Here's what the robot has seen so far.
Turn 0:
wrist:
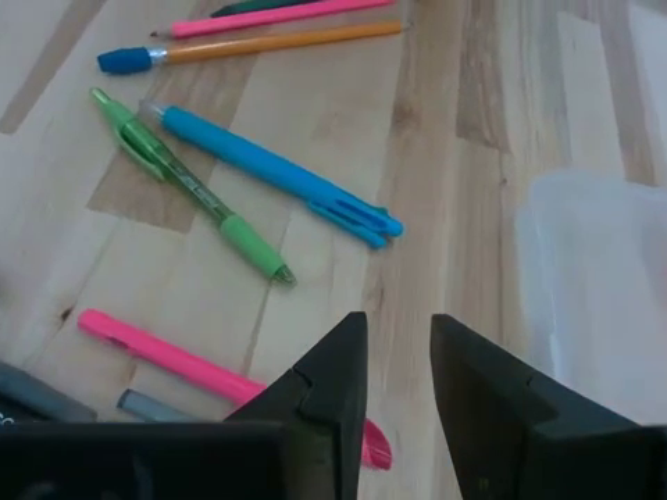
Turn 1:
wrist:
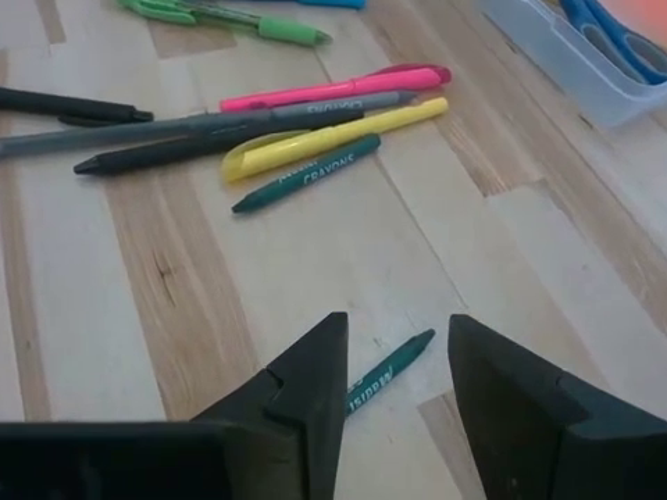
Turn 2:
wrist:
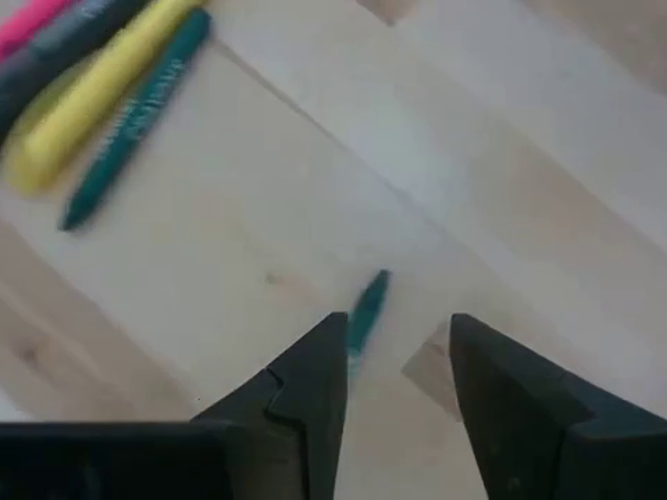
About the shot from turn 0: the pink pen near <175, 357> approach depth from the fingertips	5.7 centimeters
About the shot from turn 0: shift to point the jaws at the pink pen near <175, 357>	8.3 centimeters to the left, then 4.6 centimeters down
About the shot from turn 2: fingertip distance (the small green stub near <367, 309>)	3.2 centimeters
